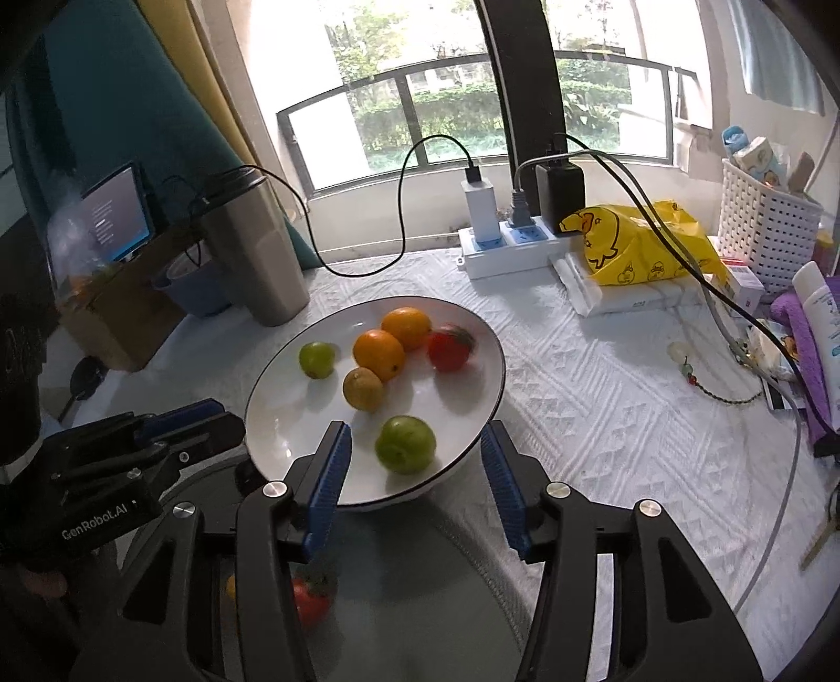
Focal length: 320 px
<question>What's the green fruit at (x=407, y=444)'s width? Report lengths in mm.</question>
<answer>30</answer>
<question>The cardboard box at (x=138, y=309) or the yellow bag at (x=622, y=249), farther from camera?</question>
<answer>cardboard box</answer>
